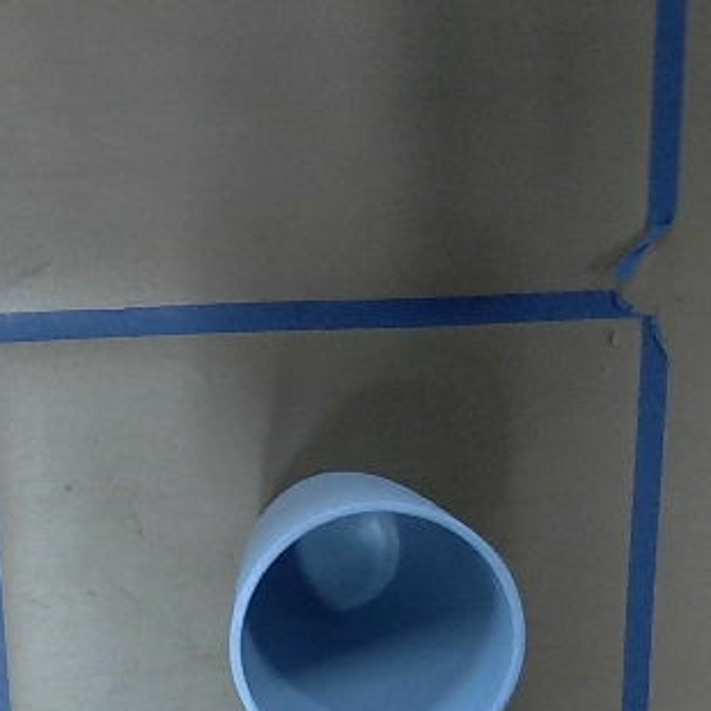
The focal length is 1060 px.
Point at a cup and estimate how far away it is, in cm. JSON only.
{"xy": [377, 615], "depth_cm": 38.3}
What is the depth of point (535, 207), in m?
0.361
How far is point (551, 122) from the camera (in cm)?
35.5
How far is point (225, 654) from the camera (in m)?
0.397
